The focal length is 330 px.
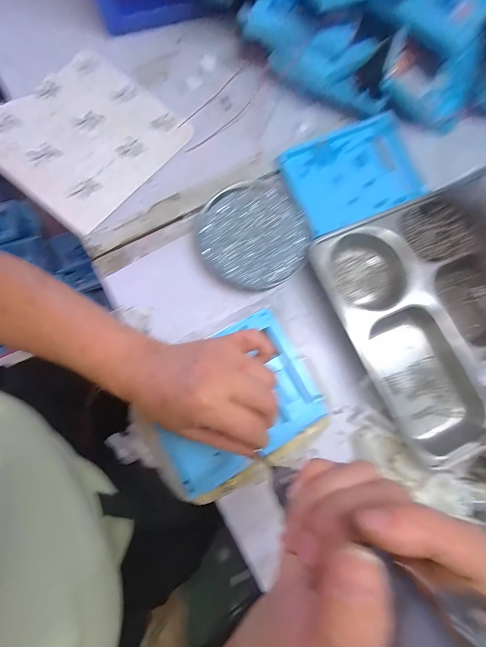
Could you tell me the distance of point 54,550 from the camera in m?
0.225

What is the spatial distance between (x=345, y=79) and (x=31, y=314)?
0.474m

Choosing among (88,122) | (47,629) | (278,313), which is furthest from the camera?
(88,122)

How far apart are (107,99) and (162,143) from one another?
0.100 metres

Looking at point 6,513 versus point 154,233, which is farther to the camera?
point 154,233

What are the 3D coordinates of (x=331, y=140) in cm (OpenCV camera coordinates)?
(11.8, -24.3, 43.9)

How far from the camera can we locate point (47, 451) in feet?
0.893

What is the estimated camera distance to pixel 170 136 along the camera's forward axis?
44.3 cm

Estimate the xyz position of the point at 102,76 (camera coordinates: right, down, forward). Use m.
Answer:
(-0.195, -0.342, 0.456)

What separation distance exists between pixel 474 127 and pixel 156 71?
450 mm

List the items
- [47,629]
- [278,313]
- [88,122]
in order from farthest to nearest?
1. [88,122]
2. [278,313]
3. [47,629]

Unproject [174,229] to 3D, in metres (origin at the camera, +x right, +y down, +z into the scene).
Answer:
(-0.087, -0.120, 0.420)

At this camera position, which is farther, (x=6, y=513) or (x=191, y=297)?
(x=191, y=297)

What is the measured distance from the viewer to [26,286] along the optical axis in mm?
295

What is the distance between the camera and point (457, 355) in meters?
0.388

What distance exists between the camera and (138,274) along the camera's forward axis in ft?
1.329

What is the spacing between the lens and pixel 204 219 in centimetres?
41.1

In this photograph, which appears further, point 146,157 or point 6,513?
point 146,157

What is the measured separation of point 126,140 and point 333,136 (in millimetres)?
276

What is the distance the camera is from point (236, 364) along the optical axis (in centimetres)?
24.6

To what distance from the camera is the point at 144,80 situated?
465mm

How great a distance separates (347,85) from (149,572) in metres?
0.651

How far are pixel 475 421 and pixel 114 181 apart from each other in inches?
20.39
